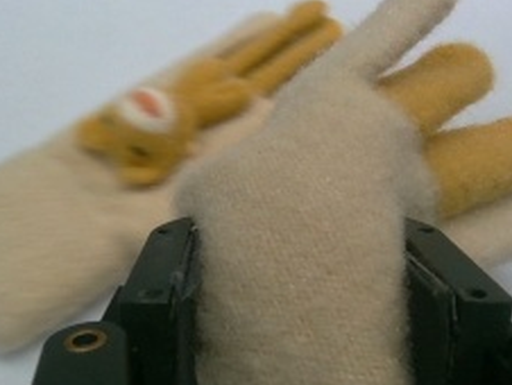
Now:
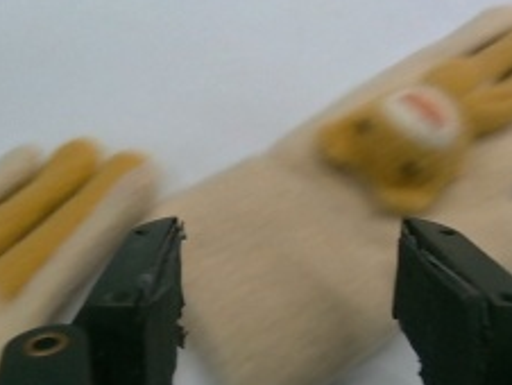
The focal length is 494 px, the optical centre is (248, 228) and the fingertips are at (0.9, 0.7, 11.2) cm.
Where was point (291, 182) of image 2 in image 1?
[54, 167]
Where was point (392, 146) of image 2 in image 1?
[125, 135]
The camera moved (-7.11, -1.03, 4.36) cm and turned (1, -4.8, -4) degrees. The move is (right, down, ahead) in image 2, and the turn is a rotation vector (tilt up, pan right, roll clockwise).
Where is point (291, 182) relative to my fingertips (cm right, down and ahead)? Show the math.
In image 1: (54, 167)
Lens distortion: small
Corrected for the turn = (54, 167) rotated by (-1, 4.8, 4) degrees = (105, 166)
Shift in x = 105 - 291 = -186 px
Pixels from centre = 105 - 248 = -143 px
Depth = (focal length × move right - pixels from centre × move ahead) / shift = (494 × (-7.11) - (-143) × 4.36) / (-186) = (-3512.34 - (-623.48)) / (-186) = -2888.86 / (-186) = 15.5 cm
Right of the camera = (x - centre x) × depth / focal length = (291 - 248) × 15.5 / 494 = 1.3 cm
Down from the camera = (y - centre y) × depth / focal length = (182 - 228) × 15.5 / 494 = -1.4 cm
From the fingertips = (right, down, depth) - fingertips = (1.3, -1.4, 15.5) - (0.9, 0.7, 11.2) = (0.4, -2.1, 4.3) cm
Would the fingertips close on that exact spot? no
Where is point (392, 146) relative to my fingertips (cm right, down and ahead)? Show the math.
In image 1: (125, 135)
Lens distortion: small
Corrected for the turn = (125, 135) rotated by (-1, 4.8, 4) degrees = (175, 139)
Shift in x = 175 - 392 = -217 px
Pixels from centre = 175 - 248 = -73 px
Depth = (focal length × move right - pixels from centre × move ahead) / shift = (494 × (-7.11) - (-73) × 4.36) / (-217) = (-3512.34 - (-318.28)) / (-217) = -3194.06 / (-217) = 14.7 cm
Right of the camera = (x - centre x) × depth / focal length = (392 - 248) × 14.7 / 494 = 4.3 cm
Down from the camera = (y - centre y) × depth / focal length = (146 - 228) × 14.7 / 494 = -2.4 cm
From the fingertips = (right, down, depth) - fingertips = (4.3, -2.4, 14.7) - (0.9, 0.7, 11.2) = (3.4, -3.1, 3.5) cm
Would the fingertips close on that exact spot? no
